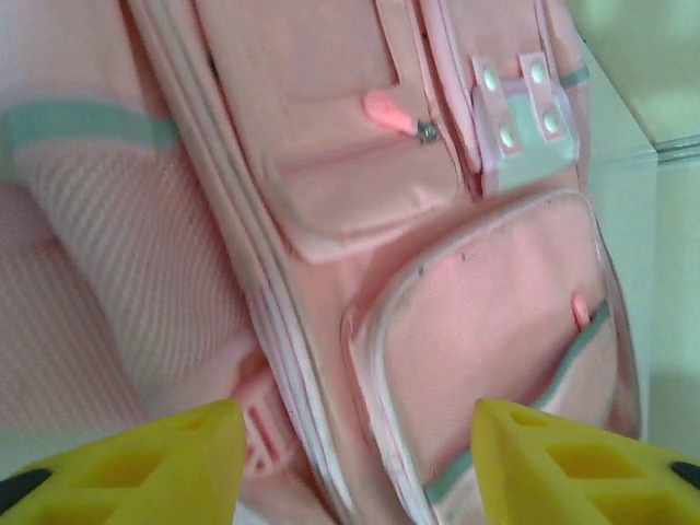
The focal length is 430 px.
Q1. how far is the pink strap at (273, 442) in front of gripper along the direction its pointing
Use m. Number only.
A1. 0.039

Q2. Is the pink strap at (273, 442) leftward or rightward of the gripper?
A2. left

